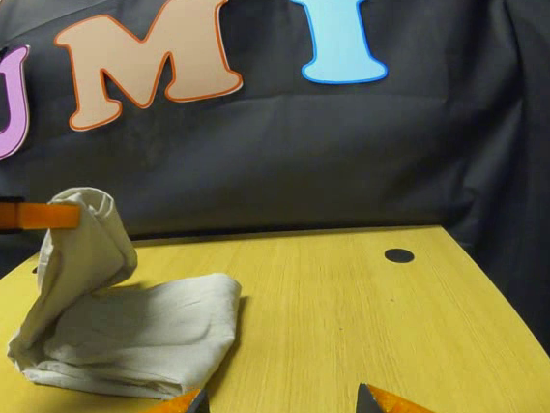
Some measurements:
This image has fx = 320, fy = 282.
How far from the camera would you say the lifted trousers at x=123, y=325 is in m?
around 0.338 m
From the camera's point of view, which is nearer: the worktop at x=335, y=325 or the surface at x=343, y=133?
the worktop at x=335, y=325
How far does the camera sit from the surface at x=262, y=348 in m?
around 0.333 m
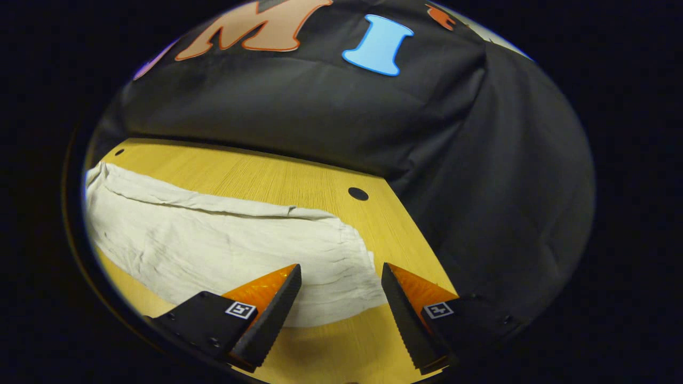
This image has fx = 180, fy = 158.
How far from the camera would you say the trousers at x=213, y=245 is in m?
around 0.153 m
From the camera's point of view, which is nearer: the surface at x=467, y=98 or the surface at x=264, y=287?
the surface at x=264, y=287
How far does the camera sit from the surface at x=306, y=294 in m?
around 0.150 m
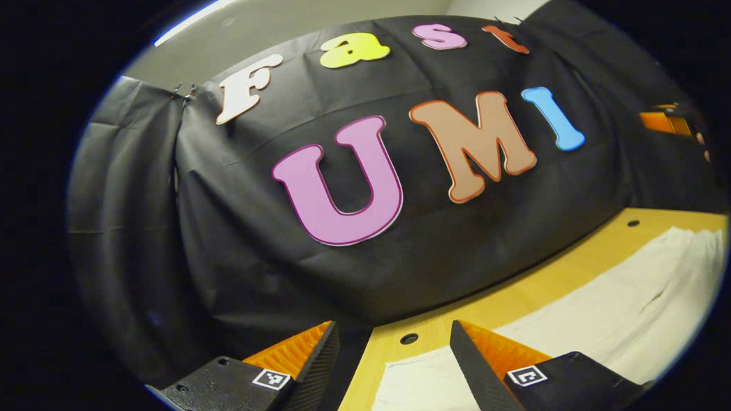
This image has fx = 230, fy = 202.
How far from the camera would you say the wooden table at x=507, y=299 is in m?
around 0.469 m
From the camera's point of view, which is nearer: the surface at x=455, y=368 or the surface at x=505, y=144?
the surface at x=455, y=368
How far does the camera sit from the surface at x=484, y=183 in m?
around 0.497 m
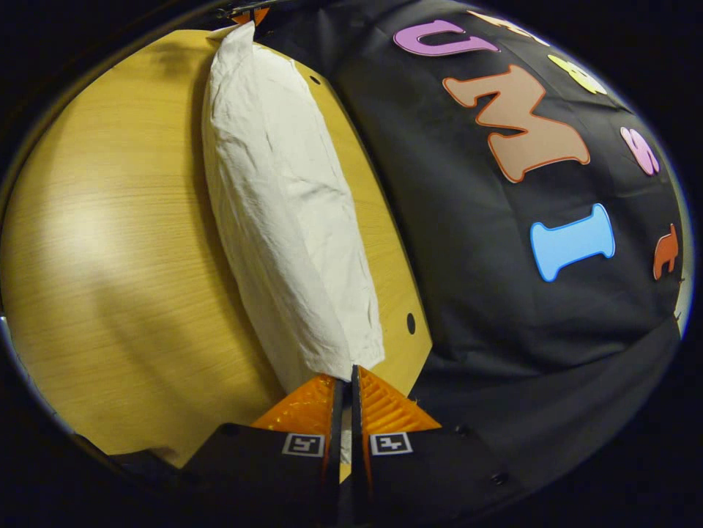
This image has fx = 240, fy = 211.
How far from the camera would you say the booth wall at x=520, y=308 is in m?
around 0.496 m
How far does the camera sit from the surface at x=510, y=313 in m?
around 0.513 m
